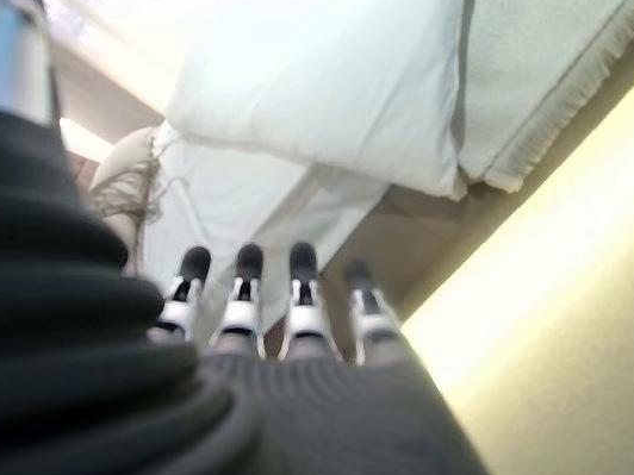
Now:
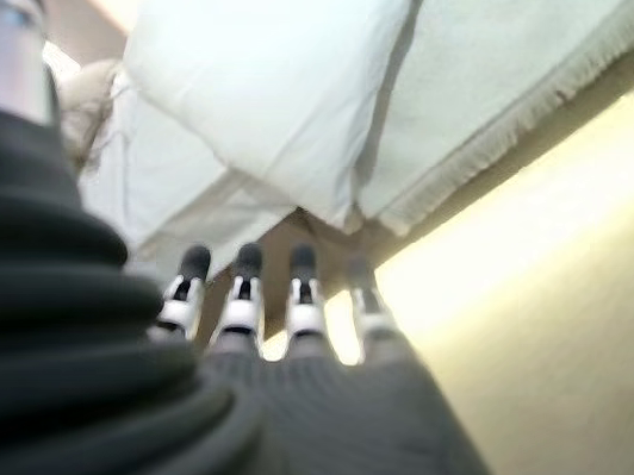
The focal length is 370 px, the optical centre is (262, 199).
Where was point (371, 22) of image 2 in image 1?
out of view
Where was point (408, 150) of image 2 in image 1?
[498, 104]
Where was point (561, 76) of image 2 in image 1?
out of view
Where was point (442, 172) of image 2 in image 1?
[541, 116]
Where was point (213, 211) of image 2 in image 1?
[299, 214]
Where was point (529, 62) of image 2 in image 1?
out of view
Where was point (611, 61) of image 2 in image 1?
out of view
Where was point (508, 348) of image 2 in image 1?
out of view
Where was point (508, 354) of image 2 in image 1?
out of view
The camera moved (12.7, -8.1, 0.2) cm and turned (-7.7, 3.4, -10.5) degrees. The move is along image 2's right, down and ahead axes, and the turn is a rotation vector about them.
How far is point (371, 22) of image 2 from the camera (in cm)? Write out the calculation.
Same point in image 1: out of view, so can't triangulate
Estimated depth ≈ 57.0 cm
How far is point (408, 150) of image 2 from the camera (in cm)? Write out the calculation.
Same point in image 1: (498, 104)
Lens distortion: too large to triangulate
Estimated depth ≈ 57.7 cm
